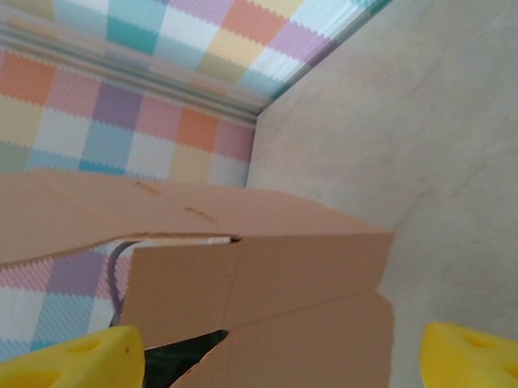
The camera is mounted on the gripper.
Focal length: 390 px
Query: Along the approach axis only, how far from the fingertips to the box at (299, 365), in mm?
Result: 69mm
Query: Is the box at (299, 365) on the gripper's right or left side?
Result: right
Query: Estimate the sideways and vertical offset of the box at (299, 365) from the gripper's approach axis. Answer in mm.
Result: right: 11mm, down: 89mm
